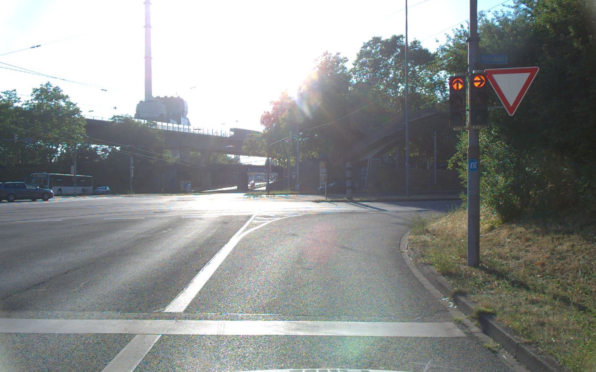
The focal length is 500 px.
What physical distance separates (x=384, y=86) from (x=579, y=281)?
229 feet

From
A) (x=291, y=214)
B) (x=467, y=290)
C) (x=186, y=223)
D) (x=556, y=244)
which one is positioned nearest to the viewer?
(x=467, y=290)

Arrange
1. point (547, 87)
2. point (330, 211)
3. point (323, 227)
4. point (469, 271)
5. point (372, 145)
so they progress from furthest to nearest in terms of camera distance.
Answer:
1. point (372, 145)
2. point (330, 211)
3. point (323, 227)
4. point (547, 87)
5. point (469, 271)

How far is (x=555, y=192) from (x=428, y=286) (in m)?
7.49

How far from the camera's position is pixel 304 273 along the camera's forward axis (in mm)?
8274

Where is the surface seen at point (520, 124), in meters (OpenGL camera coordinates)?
(4.94, 1.30, -11.10)

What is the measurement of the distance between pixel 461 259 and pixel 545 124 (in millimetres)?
3400

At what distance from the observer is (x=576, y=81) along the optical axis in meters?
9.32

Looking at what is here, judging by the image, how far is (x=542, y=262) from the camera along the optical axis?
7.97m

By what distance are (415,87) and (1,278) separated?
233 feet

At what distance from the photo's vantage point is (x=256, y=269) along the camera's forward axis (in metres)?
8.76

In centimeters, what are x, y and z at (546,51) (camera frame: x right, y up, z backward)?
(482, 249, -969)

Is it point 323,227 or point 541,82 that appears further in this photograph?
point 323,227

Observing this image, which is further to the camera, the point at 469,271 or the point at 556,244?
the point at 556,244

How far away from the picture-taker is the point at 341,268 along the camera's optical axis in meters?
8.91

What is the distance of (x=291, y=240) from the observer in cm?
1283

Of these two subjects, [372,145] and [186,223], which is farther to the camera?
[372,145]

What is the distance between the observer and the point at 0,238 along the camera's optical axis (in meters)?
13.2

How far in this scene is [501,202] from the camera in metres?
12.3

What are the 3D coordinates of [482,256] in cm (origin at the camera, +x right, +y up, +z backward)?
(327, -119, -887)

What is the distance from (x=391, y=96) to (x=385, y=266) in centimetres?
6801

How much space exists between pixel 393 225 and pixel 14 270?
464 inches

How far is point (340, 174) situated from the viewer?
76156 millimetres
